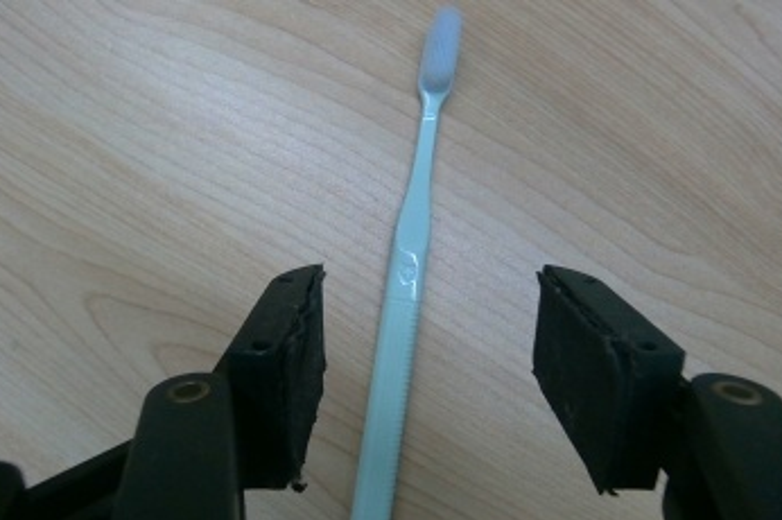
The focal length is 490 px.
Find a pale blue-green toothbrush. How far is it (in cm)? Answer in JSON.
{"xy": [416, 227], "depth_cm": 17.1}
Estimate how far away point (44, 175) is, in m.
0.169
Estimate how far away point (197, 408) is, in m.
0.064
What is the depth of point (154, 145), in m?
0.172
